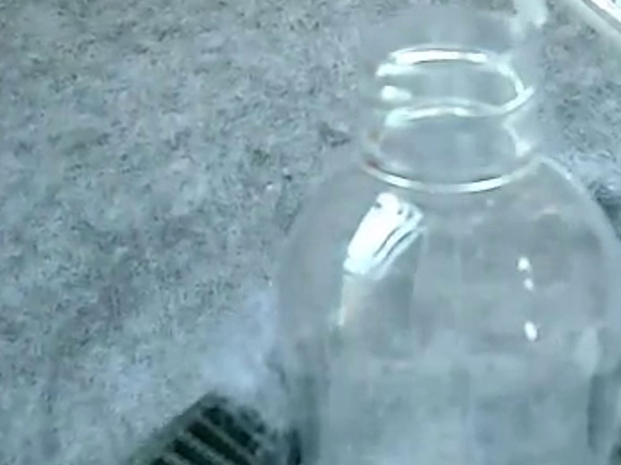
**Farther one, the spot at <106, 42> or the spot at <115, 321>? Tell me briefly.**
I think the spot at <106, 42>.

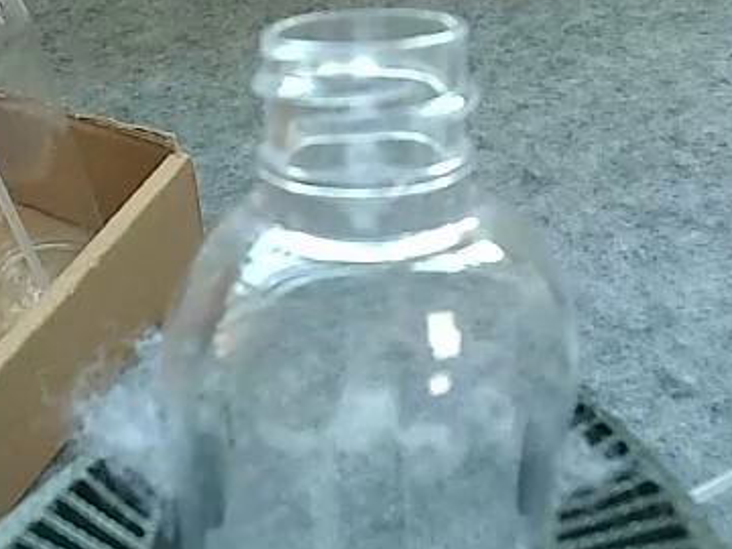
**Farther one, the spot at <543, 120> or the open bottle at <371, 379>? Tell me briefly.**
I think the spot at <543, 120>.

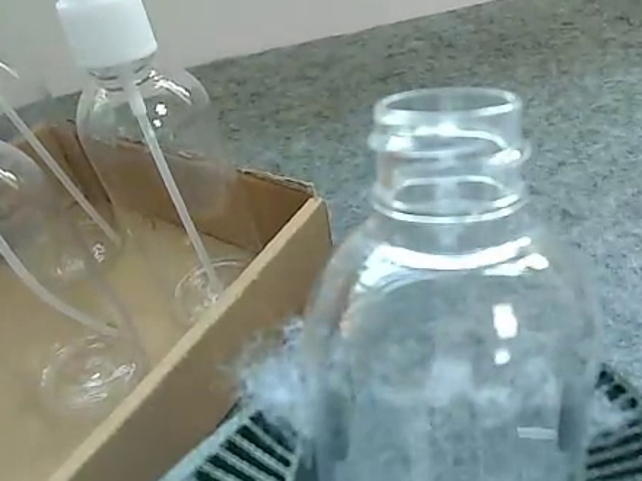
**Farther one, the spot at <361, 29> or the spot at <543, 161>? Tell me briefly.**
I think the spot at <361, 29>.

